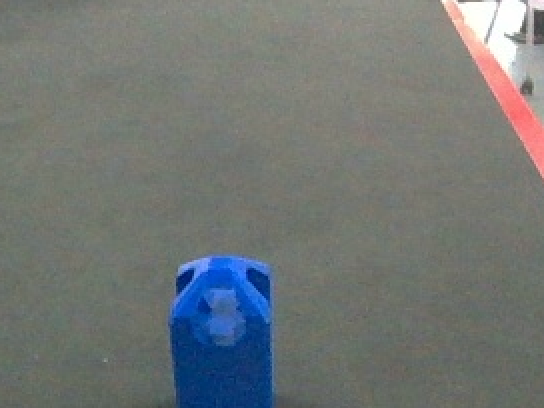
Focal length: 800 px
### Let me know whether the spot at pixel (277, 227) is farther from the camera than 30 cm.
Yes.

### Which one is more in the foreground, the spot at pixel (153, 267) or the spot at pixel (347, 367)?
spot at pixel (347, 367)

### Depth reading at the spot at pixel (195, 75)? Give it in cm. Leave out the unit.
95.0

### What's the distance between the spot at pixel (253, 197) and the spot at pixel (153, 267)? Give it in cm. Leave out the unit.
13.3

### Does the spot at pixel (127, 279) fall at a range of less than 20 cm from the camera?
No.

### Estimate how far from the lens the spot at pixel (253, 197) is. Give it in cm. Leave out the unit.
65.5

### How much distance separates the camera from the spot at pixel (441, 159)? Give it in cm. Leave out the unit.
72.7

